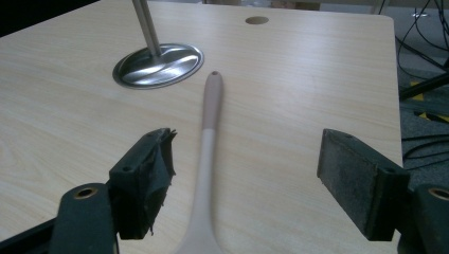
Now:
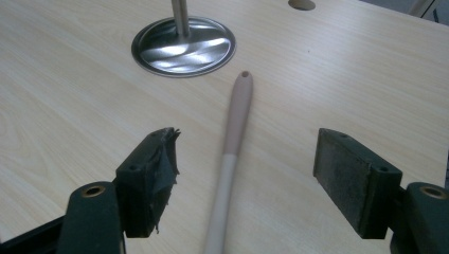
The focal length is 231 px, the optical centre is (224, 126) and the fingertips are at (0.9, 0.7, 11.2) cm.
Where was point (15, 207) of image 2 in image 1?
[12, 212]
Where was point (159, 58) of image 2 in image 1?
[138, 77]
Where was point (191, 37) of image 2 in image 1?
[163, 57]
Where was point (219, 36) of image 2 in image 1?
[188, 54]
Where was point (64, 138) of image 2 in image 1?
[56, 149]
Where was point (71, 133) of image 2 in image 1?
[63, 145]
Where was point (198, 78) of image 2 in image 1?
[173, 86]
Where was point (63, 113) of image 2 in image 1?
[54, 132]
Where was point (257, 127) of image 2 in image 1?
[232, 111]
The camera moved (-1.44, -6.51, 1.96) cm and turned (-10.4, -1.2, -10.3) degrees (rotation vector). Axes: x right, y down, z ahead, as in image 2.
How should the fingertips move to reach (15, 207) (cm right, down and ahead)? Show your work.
Same point in image 1: (12, 212)
Lens distortion: small
Corrected for the turn = (12, 212) rotated by (10.4, 1.2, 10.3) degrees = (20, 130)
Shift in y = 130 - 207 = -77 px
Pixels from centre = 130 - 126 = 4 px
Depth = (focal length × move down - pixels from centre × move ahead) / shift = (231 × (-6.51) - 4 × 1.96) / (-77) = (-1503.81 - 7.84) / (-77) = -1511.65 / (-77) = 19.6 cm
Right of the camera ≈ -17.9 cm
Down from the camera ≈ 7.0 cm
From the fingertips = (right, down, depth) - fingertips = (-17.9, 7.0, 19.6) - (0.9, 0.7, 11.2) = (-18.8, 6.3, 8.4) cm
Between the fingers? no
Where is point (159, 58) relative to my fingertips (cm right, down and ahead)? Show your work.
Same point in image 1: (138, 77)
Lens distortion: small
Corrected for the turn = (138, 77) rotated by (10.4, 1.2, 10.3) degrees = (153, 16)
Shift in y = 16 - 58 = -42 px
Pixels from centre = 16 - 126 = -110 px
Depth = (focal length × move down - pixels from centre × move ahead) / shift = (231 × (-6.51) - (-110) × 1.96) / (-42) = (-1503.81 - (-215.6)) / (-42) = -1288.21 / (-42) = 30.7 cm
Right of the camera = (x - centre x) × depth / focal length = (159 - 224) × 30.7 / 231 = -8.6 cm
Down from the camera = (y - centre y) × depth / focal length = (58 - 126) × 30.7 / 231 = -9.0 cm
From the fingertips = (right, down, depth) - fingertips = (-8.6, -9.0, 30.7) - (0.9, 0.7, 11.2) = (-9.5, -9.7, 19.5) cm
Between the fingers? no
